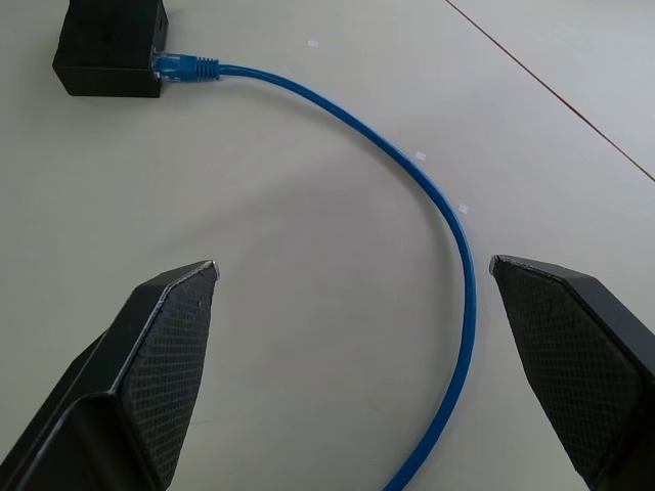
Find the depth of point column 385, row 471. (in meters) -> The depth is 0.136 meters.
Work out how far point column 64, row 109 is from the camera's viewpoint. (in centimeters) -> It's 18.9 centimeters away.
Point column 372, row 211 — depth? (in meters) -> The camera is 0.184 meters from point column 372, row 211.
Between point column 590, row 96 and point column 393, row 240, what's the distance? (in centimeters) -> Close to 16.1 centimeters.
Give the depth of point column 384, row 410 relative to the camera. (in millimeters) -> It's 146 millimeters away.
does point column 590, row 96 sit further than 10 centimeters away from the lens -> yes
